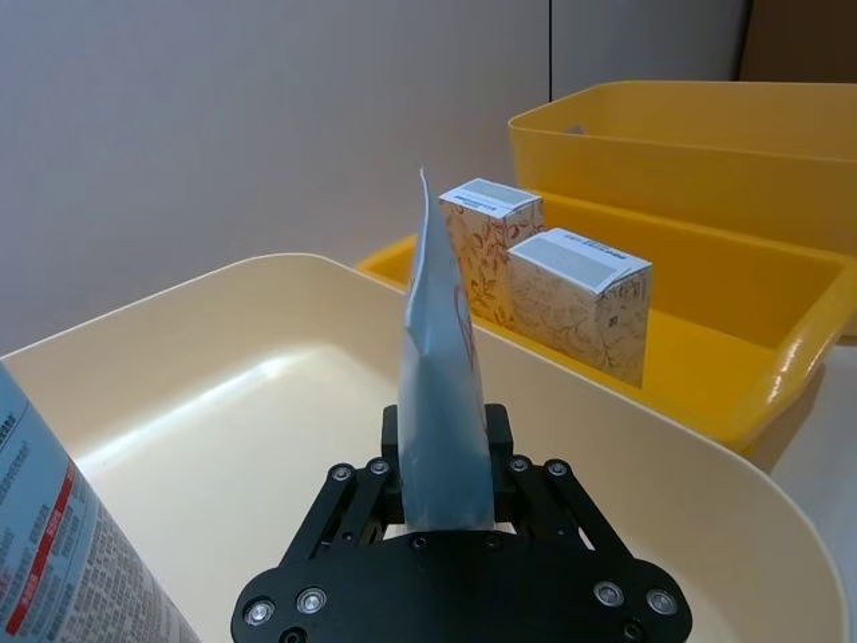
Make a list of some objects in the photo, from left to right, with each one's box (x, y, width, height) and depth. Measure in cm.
1. white printed container: [0, 366, 198, 277]; 12.3 cm
2. cream plastic bin: [4, 256, 844, 387]; 34.6 cm
3. yellow plastic bin: [359, 194, 498, 260]; 33.8 cm
4. patterned cardboard box: [441, 180, 104, 148]; 31.8 cm
5. patterned cardboard box: [509, 229, 143, 157]; 23.4 cm
6. yellow plastic bin: [510, 82, 347, 175]; 30.1 cm

